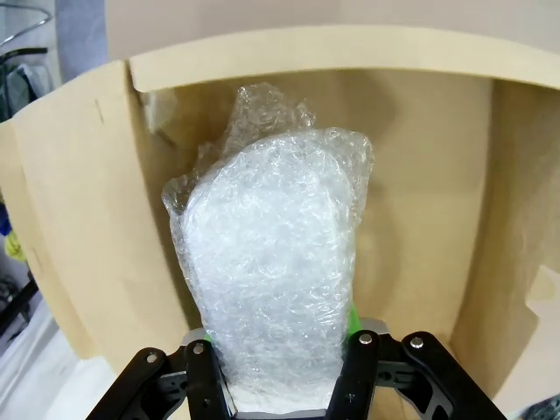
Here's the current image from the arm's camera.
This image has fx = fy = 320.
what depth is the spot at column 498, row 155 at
16.9 centimeters
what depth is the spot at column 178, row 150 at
13.0 centimeters
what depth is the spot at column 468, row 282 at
21.7 centimeters
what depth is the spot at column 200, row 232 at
9.1 centimeters
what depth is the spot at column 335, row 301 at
9.7 centimeters
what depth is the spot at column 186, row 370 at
8.9 centimeters
